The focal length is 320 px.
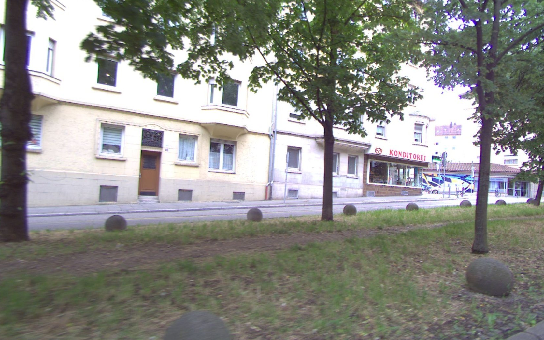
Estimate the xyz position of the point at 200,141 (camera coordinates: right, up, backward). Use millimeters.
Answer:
(-4071, 1569, -18428)

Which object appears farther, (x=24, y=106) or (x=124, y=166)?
(x=124, y=166)

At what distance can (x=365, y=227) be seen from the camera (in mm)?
8592

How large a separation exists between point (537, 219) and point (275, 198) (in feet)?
42.3

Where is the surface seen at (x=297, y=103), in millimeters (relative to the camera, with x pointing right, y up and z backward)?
(808, 1989, -10054)

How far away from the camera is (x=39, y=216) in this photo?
37.4 ft

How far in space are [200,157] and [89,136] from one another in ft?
18.1

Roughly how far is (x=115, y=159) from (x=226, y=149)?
7.27 meters

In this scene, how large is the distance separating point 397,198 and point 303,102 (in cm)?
1620

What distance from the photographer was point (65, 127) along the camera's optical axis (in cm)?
1516

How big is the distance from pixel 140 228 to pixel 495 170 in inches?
1920

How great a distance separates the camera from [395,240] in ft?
21.6

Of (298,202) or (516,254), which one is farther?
(298,202)

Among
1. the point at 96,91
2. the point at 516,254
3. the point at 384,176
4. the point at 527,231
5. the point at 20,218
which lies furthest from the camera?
the point at 384,176

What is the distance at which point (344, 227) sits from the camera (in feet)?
27.6

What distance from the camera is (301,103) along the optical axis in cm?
957

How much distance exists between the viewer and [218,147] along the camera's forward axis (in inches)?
927

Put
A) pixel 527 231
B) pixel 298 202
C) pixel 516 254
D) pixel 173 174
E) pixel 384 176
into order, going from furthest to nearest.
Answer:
pixel 384 176 > pixel 298 202 > pixel 173 174 > pixel 527 231 > pixel 516 254

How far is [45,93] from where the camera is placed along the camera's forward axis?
1430 cm

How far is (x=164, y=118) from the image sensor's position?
1740 cm

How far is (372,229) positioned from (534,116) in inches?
204

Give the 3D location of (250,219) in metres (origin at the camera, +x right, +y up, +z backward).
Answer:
(-0.59, -1.30, -8.75)

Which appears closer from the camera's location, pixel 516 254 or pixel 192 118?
pixel 516 254
